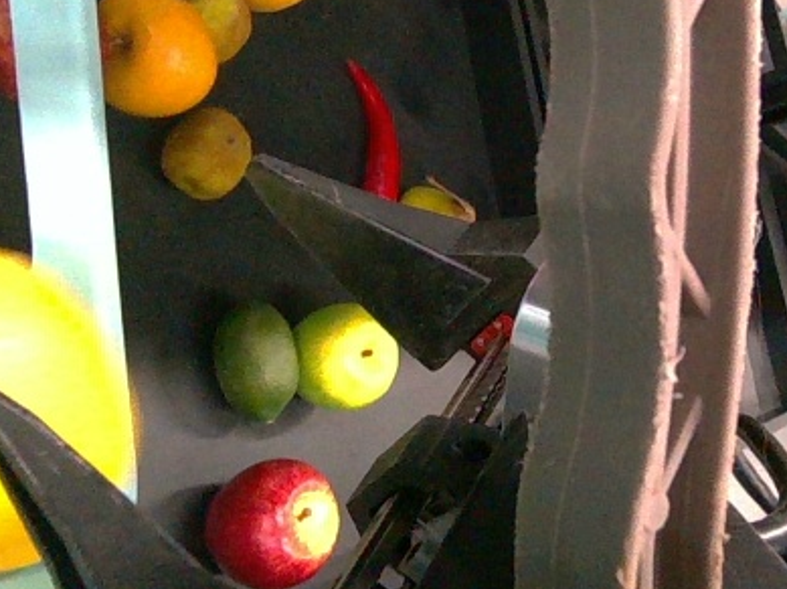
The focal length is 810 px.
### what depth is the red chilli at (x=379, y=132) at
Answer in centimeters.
I'd estimate 74.9 centimeters.

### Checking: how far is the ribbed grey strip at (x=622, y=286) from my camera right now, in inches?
Estimated at 2.5 inches.

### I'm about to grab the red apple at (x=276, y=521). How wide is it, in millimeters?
Best guess: 80 millimeters.

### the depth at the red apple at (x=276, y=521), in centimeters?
Somewhere near 48.7 centimeters.

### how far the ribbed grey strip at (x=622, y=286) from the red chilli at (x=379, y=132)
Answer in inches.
Estimated: 27.9 inches.

